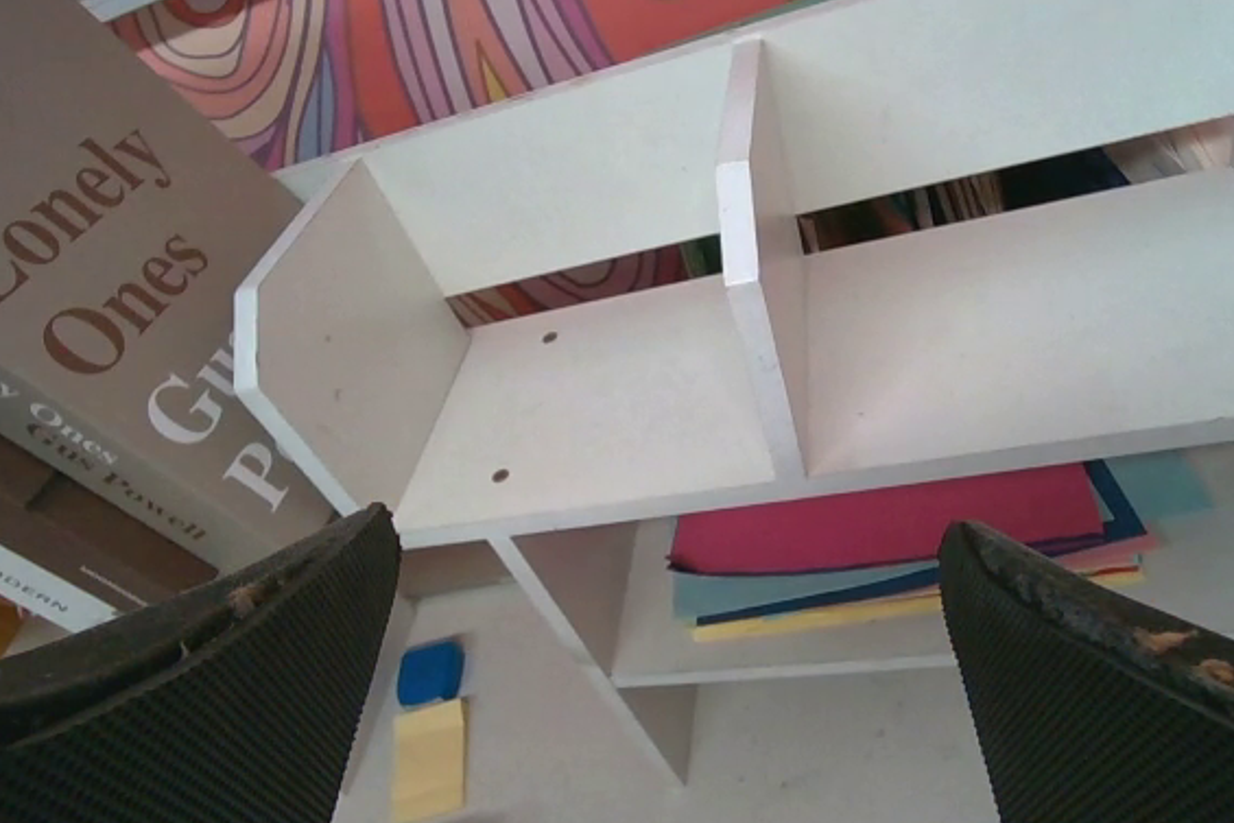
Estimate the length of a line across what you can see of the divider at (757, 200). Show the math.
Physical span ≈ 16.9 cm
Edge pixels: (743, 41), (783, 476)
Span in pixels = √((783 - 743)² + (476 - 41)²) = 437 px
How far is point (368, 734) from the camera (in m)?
0.617
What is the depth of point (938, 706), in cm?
50.0
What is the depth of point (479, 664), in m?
0.632
